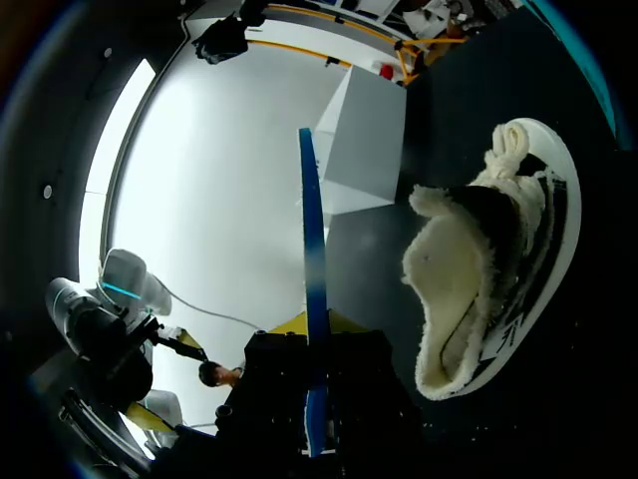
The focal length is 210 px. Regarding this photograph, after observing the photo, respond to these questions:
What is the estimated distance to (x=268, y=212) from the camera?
153.5 centimetres

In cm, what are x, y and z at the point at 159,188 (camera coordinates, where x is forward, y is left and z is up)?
(132.7, 131.1, 39.5)

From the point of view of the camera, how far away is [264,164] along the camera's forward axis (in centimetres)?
150.1

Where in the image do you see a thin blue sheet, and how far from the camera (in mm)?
(310,248), 91 mm

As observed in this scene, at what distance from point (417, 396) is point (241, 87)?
207.2 centimetres

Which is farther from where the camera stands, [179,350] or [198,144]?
[198,144]

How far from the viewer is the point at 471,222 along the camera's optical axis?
2.85 inches

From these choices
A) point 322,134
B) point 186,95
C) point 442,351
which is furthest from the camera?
point 186,95

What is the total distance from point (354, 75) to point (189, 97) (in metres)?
1.796

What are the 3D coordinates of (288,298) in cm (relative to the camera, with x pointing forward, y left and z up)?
(160.7, 24.2, -49.4)

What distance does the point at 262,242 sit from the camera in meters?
1.539

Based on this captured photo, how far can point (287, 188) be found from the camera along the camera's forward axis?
5.089 ft

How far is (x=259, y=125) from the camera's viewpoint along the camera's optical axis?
146.3cm

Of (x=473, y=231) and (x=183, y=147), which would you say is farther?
(x=183, y=147)

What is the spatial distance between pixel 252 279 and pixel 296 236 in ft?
1.575

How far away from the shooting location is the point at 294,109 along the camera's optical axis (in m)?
1.506

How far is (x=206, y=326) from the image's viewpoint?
1454mm

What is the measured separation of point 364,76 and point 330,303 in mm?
575
